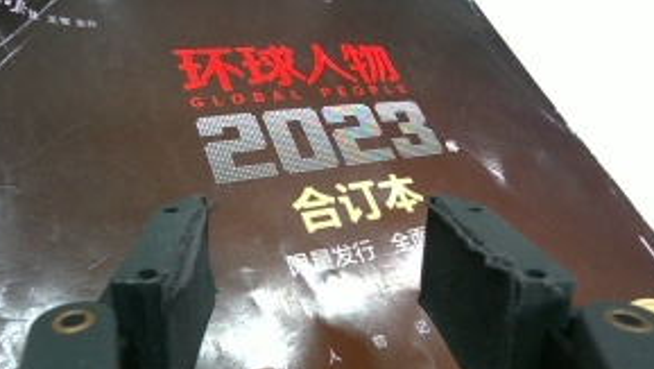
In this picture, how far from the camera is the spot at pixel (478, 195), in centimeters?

15.8

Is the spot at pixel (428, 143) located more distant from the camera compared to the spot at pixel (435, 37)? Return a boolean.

False

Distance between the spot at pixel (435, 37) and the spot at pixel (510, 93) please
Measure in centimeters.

3.6

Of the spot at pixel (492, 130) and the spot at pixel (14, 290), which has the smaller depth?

spot at pixel (14, 290)

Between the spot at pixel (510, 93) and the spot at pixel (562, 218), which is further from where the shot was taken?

spot at pixel (510, 93)

